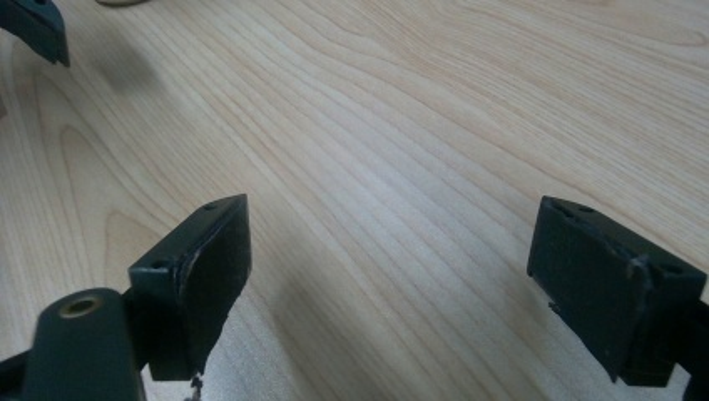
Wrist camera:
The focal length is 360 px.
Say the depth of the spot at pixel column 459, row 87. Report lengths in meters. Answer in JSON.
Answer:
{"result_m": 0.148}
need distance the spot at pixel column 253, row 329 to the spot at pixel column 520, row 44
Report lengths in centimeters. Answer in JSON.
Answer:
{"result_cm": 15.7}
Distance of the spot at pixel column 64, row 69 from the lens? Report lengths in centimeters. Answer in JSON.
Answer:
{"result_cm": 17.9}
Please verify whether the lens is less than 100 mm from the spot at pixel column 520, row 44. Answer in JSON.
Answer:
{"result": false}
